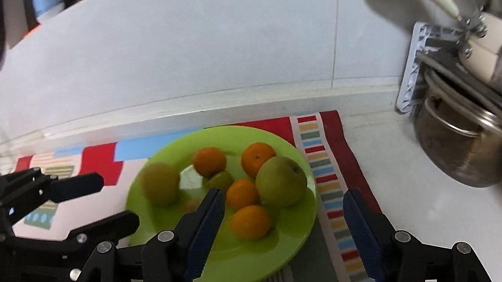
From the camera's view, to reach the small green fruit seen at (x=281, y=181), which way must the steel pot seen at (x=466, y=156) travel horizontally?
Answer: left
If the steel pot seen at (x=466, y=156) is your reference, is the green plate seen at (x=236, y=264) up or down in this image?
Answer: down
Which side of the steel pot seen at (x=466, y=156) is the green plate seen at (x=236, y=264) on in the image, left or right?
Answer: left
